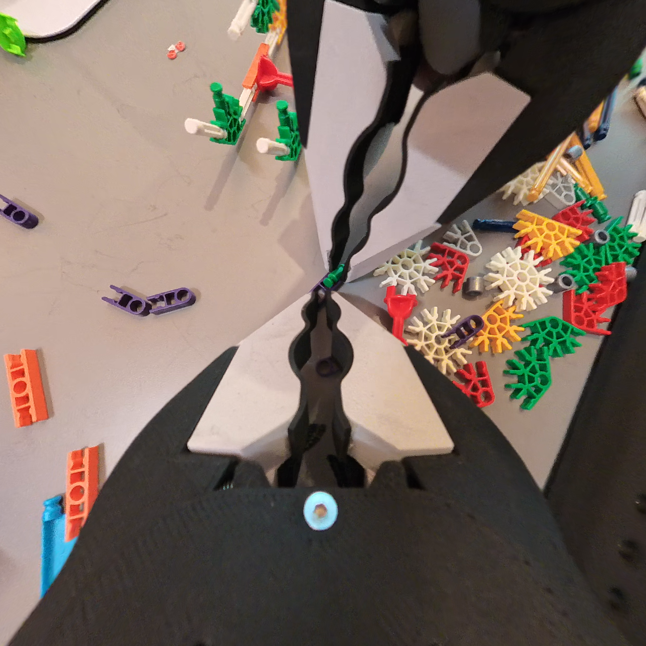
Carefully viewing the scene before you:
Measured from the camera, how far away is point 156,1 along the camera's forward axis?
195 mm

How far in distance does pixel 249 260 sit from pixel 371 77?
0.10 m

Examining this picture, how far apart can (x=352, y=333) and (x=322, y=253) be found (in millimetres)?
66

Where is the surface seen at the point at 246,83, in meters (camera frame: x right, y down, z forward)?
(-0.047, -0.148, 0.168)

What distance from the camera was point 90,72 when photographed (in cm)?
18.0

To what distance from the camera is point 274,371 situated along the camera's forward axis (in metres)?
0.09

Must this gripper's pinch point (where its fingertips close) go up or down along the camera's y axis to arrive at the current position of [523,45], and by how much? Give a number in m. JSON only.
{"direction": "up", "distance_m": 0.051}

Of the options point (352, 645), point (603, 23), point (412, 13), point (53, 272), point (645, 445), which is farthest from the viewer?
point (53, 272)

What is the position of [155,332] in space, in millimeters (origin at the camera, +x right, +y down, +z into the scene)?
(-93, 5, 150)

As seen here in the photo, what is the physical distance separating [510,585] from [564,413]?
6.13 inches

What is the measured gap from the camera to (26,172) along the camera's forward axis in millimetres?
164

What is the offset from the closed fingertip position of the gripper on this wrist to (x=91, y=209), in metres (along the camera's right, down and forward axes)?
(-0.138, -0.052, 0.010)

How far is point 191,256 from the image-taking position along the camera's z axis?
0.16 metres

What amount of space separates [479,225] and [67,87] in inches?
11.02

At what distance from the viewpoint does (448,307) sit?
0.16 metres

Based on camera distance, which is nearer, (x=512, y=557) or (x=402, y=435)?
(x=512, y=557)

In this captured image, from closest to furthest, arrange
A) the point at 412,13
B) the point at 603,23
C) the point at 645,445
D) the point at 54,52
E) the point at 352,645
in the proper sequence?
the point at 352,645, the point at 603,23, the point at 412,13, the point at 645,445, the point at 54,52

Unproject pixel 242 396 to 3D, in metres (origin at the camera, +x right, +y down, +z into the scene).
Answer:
(-0.023, 0.021, 0.076)

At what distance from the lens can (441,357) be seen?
14.9 cm

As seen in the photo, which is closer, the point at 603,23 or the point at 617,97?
the point at 603,23

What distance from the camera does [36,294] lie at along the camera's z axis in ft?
0.49

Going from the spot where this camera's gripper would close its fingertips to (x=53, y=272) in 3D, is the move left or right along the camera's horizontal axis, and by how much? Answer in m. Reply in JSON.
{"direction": "left", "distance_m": 0.152}

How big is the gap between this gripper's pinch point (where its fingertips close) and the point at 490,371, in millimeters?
105

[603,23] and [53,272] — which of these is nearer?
[603,23]

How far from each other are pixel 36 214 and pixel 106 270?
0.181 feet

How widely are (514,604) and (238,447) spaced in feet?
0.18

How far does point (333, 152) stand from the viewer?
104 mm
